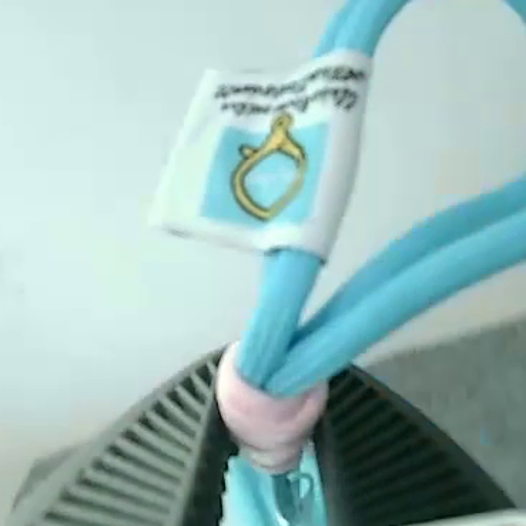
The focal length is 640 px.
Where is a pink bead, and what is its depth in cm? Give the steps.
Position in the image: (271, 415)
Endpoints: (218, 393), (311, 433)
Size in the image = √((311 − 218)² + (433 − 393)²) = 101 px
Real size ≈ 1.7 cm
Depth = focal length × real size / size in the image = 640 × 1.7 / 101 = 10.8 cm
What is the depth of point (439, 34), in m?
0.382
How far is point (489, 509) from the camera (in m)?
0.082
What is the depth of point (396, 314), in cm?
9.5
